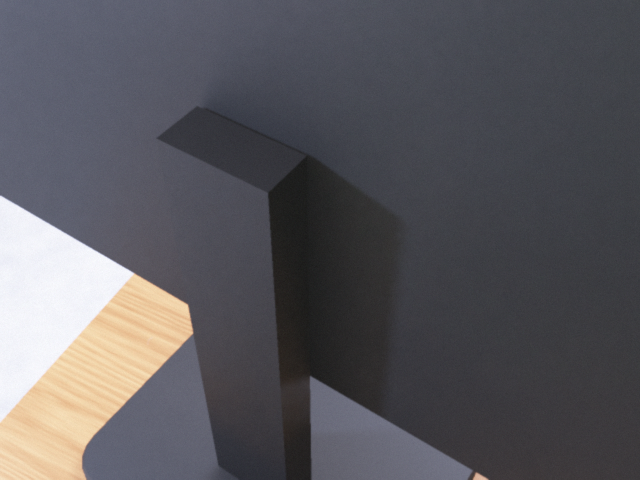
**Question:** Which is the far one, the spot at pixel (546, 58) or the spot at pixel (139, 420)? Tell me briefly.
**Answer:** My answer is the spot at pixel (139, 420).

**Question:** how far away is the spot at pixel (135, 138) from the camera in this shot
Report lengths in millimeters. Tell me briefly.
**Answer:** The camera is 380 millimeters from the spot at pixel (135, 138).

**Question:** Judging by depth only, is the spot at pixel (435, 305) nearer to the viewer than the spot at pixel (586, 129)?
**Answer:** no

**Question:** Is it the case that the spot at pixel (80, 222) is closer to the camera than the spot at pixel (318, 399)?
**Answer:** yes

